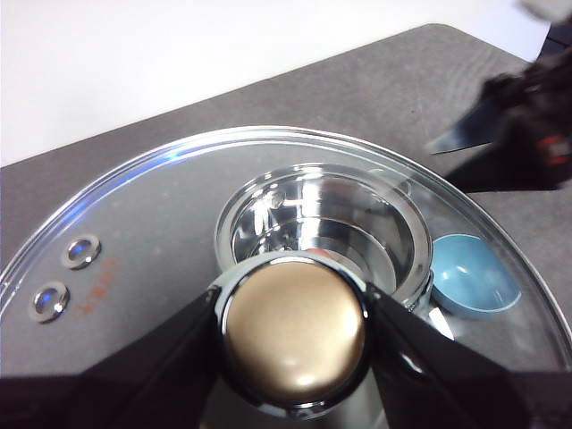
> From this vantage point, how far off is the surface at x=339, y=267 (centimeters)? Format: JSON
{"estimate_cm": 11.2}
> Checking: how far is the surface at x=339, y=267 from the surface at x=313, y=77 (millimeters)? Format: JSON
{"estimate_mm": 903}
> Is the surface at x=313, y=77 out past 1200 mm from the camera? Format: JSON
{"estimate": false}
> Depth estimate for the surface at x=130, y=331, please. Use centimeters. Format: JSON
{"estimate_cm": 17.4}
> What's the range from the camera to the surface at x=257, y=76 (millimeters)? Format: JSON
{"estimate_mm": 936}
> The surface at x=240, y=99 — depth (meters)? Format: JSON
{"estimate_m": 0.894}
